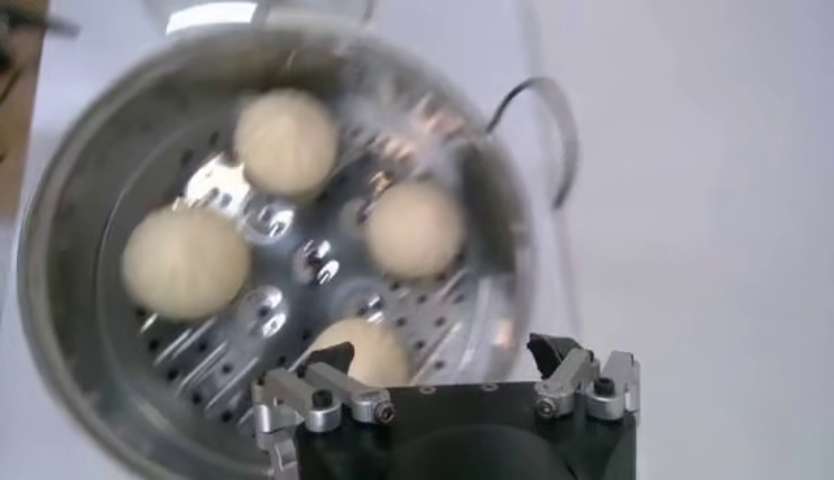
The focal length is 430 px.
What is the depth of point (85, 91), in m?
0.46
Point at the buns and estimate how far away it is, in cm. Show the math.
Pixel: (416, 227)
Endpoints: (374, 206), (455, 258)
Size in the image = √((455 − 374)² + (258 − 206)²) = 96 px
True size ≈ 7.1 cm
Distance = focal length × true size / size in the image = 430 × 7.1 / 96 = 31.8 cm
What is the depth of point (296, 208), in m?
0.34
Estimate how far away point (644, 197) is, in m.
0.62
